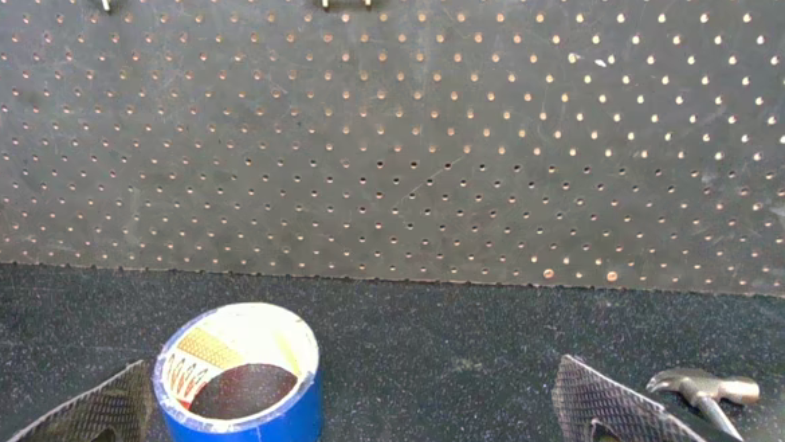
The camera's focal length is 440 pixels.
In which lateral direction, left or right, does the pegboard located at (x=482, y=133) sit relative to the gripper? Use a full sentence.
Relative to the gripper, the pegboard located at (x=482, y=133) is on the right.
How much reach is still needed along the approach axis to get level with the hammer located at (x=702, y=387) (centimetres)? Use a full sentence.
The forward distance from the fingertips along the approach axis to the hammer located at (x=702, y=387) is 11.8 cm.
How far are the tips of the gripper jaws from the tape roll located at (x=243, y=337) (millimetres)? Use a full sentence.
The Euclidean distance from the gripper fingertips to the tape roll located at (x=243, y=337) is 206 mm.
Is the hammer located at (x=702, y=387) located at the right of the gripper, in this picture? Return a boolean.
true
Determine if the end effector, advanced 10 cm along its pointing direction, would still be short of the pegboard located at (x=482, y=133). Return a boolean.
true
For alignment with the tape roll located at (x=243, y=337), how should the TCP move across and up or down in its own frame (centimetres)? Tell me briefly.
Shift 7.5 cm to the left and 12.5 cm down.
